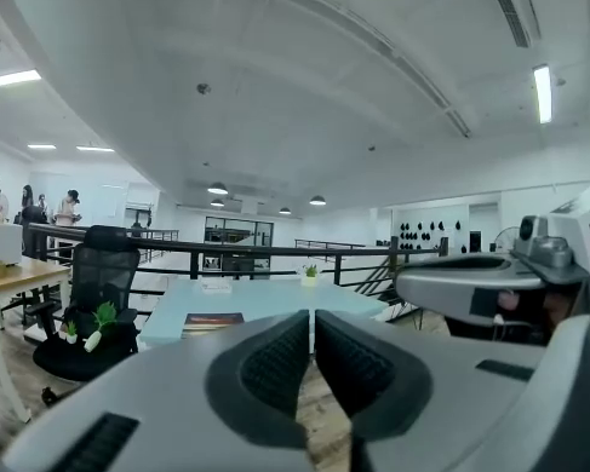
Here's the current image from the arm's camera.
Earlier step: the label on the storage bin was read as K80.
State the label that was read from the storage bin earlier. The storage bin's label was read as K80.
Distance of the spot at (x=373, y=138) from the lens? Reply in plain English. 3.45 m or so.
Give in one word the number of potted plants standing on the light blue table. One
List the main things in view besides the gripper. Office chair, tables, potted plants, book, railing, ceiling lamps, people
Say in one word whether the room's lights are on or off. On
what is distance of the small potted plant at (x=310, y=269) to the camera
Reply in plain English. 1.34 m from the camera.
